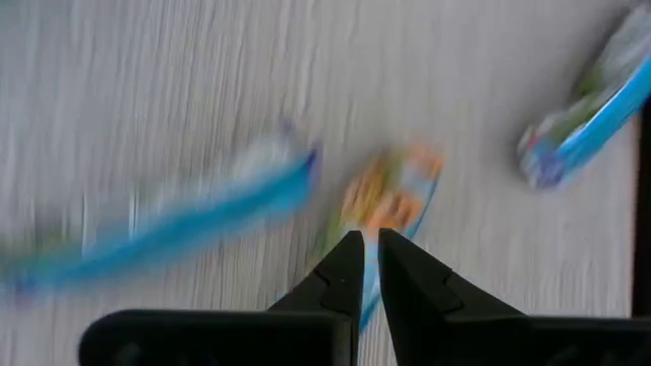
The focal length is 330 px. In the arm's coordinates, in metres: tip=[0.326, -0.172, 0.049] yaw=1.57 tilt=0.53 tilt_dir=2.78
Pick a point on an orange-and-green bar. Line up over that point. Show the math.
Orange-and-green bar: at (392, 193)
Where the gripper would land: (320, 240)
Gap right in the image: about 0.037 m
Gap up in the image: about 0.025 m
Image right, in the arm's axes = (cos(yaw), sin(yaw)) = (cos(1.57), sin(1.57)) = (0.001, 1.000)
Image up, in the arm's axes = (-sin(yaw), cos(yaw)) = (-1.000, 0.001)
Move = gap right * image right + gap up * image up = 0.037 * (0.001, 1.000) + 0.025 * (-1.000, 0.001) = (-0.025, 0.037) m
Target = tip + move = (0.326, -0.172) + (-0.025, 0.037) = (0.301, -0.135) m
Length of the move = sqrt((-0.025)^2 + 0.037^2) = 0.045 m
Lined up to begin with (within 0.02 m)? 0.045 >= 0.02, so no
